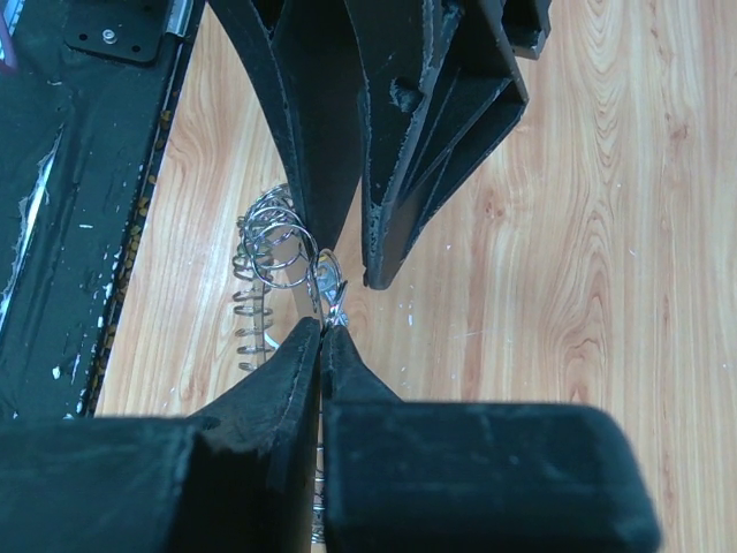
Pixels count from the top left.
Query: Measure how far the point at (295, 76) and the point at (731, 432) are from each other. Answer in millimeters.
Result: 482
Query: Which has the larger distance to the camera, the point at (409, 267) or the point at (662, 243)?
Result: point at (662, 243)
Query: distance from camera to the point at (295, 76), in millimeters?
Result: 136
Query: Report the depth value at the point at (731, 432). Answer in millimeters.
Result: 434
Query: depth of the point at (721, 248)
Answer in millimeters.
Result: 477
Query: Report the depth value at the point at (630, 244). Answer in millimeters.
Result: 454
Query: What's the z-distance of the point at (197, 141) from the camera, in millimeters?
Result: 383
